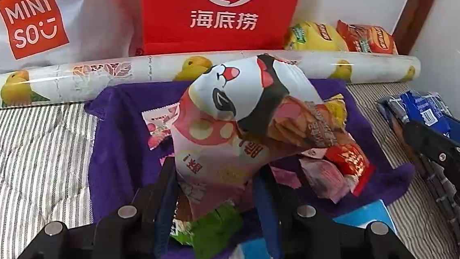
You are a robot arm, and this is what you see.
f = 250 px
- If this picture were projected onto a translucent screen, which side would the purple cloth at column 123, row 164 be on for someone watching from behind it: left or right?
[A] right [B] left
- A
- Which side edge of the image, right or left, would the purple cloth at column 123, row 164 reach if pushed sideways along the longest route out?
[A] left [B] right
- B
